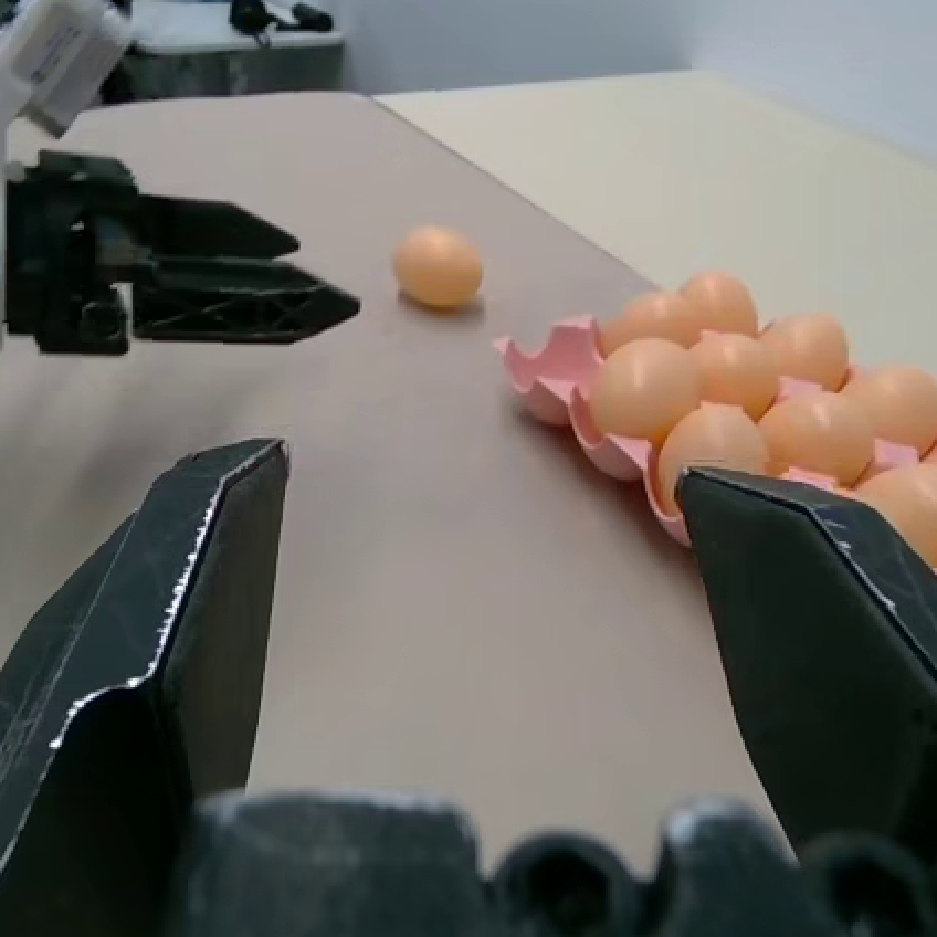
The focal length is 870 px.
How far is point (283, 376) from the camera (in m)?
0.392
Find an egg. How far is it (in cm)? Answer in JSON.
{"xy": [438, 266], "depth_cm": 43.5}
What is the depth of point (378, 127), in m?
0.712
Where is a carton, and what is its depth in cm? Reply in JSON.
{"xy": [533, 361], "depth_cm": 38.8}
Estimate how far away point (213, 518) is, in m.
0.072
